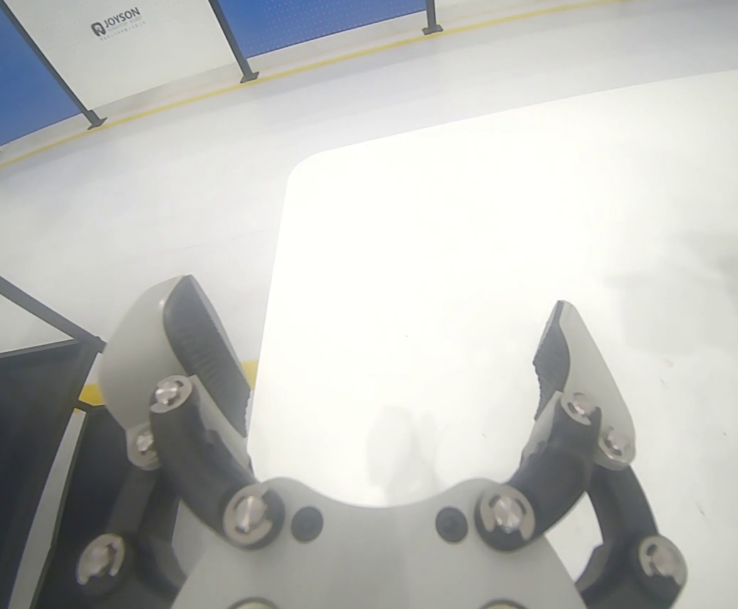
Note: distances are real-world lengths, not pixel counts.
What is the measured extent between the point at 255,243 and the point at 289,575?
5.300ft

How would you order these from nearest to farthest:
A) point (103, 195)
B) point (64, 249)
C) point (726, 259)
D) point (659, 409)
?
1. point (659, 409)
2. point (726, 259)
3. point (64, 249)
4. point (103, 195)

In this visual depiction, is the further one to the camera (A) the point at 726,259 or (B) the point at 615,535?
(A) the point at 726,259

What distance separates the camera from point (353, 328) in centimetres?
30.1

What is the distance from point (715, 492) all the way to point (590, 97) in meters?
0.436

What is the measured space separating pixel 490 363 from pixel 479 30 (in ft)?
9.546

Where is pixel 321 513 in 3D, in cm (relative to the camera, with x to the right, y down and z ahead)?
(-0.8, 3.7, 6.1)

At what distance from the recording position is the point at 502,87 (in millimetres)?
1790

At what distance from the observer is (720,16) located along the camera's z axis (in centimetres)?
172.9

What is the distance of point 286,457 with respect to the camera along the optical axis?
0.828 ft

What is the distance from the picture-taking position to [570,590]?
1.99 inches

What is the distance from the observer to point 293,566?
0.055 meters

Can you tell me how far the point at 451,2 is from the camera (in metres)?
2.320

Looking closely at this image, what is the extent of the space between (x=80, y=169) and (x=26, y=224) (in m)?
0.584

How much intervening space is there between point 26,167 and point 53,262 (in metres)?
1.972

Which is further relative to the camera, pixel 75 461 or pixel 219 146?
pixel 219 146

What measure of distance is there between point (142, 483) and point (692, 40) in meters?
2.920

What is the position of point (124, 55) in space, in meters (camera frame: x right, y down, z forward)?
(-1.920, -1.933, 2.507)

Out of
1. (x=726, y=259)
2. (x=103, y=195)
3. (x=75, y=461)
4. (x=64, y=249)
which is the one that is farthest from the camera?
(x=103, y=195)

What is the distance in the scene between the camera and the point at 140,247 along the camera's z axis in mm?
1754

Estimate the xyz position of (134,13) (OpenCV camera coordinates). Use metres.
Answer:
(-1.696, -2.083, 2.256)

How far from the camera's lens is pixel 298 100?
7.439 feet

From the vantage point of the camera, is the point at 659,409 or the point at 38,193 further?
the point at 38,193
